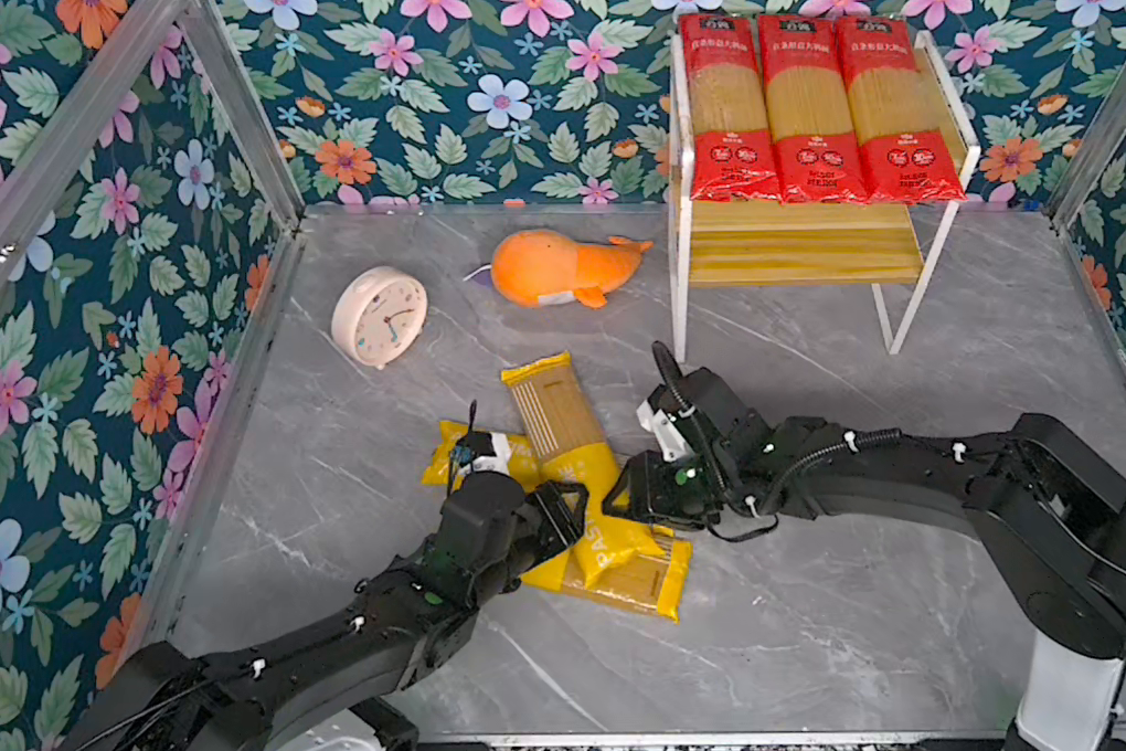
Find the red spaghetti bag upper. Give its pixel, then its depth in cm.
(910, 152), 77.8 cm
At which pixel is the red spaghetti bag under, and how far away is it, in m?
(807, 83), 0.854 m
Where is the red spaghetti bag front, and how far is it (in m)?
(734, 159), 0.775 m
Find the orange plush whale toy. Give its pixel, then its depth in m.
(540, 266), 1.068 m
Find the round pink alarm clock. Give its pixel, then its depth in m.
(381, 313), 1.013 m
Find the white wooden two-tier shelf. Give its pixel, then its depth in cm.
(891, 250), 97.2 cm
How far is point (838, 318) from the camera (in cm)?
110.0
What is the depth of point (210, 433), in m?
1.06
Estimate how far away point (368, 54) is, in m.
1.06
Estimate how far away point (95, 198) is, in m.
0.85
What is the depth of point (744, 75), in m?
0.86
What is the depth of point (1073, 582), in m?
0.48
